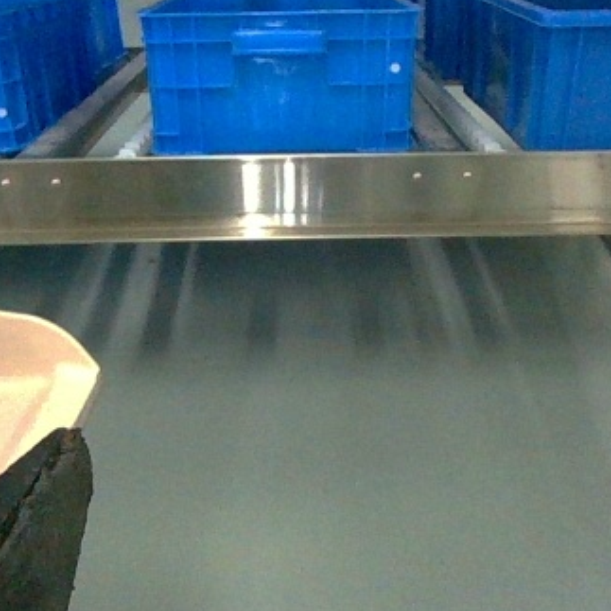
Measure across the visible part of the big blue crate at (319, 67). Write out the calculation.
True span ≈ 31.8 cm
Edge pixels: (151, 71), (414, 66)
Span in the image = √((414 - 151)² + (71 - 66)²) = 263 px
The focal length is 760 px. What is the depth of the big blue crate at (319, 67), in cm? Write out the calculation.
Depth = focal length × true span / span in the image = 760 × 31.8 / 263 = 91.9 cm
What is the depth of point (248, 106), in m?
0.936
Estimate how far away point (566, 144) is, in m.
0.945
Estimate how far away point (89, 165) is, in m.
0.888
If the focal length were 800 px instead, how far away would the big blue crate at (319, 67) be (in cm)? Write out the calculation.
Depth = focal length × true span / span in the image = 800 × 31.8 / 263 = 96.7 cm
